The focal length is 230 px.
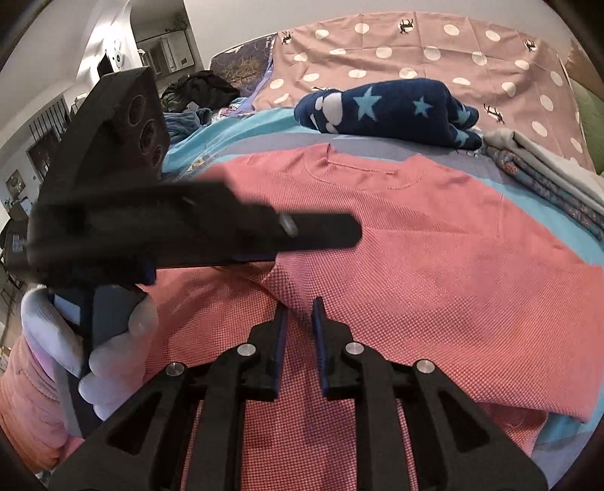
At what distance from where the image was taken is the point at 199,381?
66 mm

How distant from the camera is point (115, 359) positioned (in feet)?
0.245

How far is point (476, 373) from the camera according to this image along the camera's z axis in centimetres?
8.0

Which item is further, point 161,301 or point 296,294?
point 161,301

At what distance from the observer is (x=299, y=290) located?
139 millimetres

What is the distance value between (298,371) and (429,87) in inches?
13.12

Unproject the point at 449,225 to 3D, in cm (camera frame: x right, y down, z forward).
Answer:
(11.6, -1.6, 15.1)

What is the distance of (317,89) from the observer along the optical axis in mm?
669

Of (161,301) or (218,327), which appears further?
(161,301)

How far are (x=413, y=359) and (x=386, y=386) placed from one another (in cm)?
5.3

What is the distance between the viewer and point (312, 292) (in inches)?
5.39

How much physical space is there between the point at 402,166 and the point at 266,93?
0.934 m

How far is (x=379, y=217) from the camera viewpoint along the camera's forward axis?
176 millimetres

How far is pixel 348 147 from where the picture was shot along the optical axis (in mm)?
284

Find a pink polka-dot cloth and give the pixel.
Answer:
(415,49)

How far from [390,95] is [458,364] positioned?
322mm

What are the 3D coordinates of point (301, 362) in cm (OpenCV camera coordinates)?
(0.1, 6.2, 11.3)

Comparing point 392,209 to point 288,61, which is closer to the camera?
point 392,209
